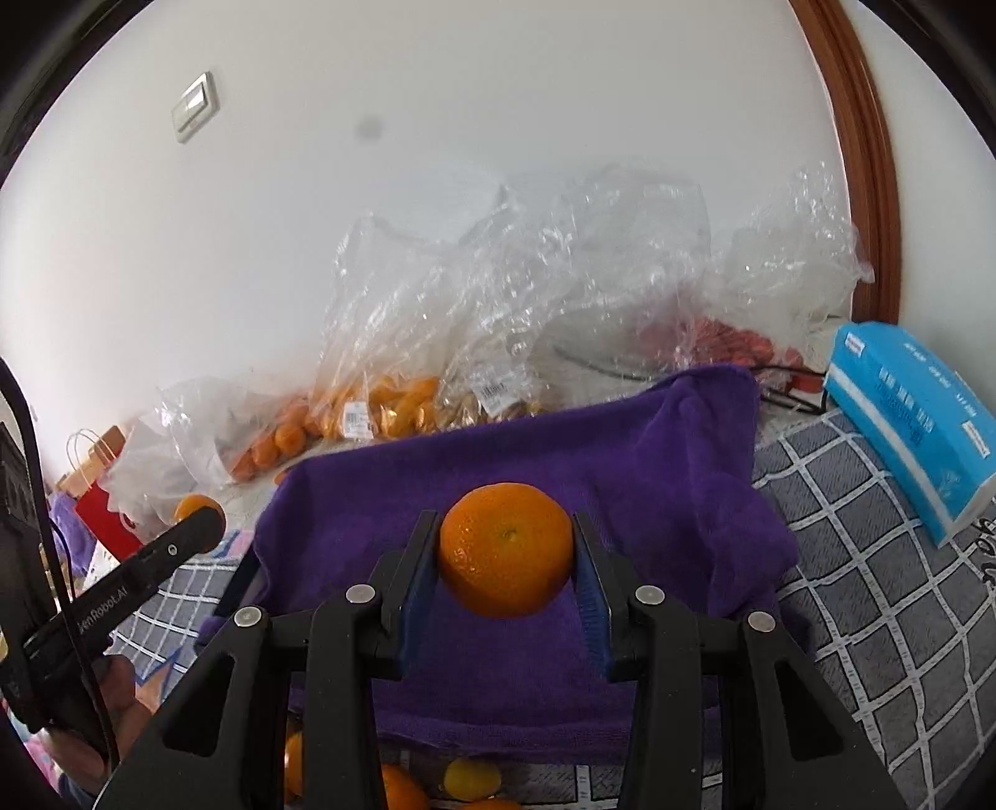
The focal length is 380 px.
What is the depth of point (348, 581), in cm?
23.0
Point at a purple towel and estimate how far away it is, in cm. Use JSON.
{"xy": [658, 465], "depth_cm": 22.4}
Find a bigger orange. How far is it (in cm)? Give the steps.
Location: (506, 541)
Edge pixels: (439, 550), (573, 550)
Size in the image = 573 - 439 = 134 px
True size ≈ 3.6 cm
Distance = focal length · true size / size in the image = 380 · 3.6 / 134 = 10.2 cm
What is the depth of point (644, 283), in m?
0.223
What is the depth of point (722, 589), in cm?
13.8
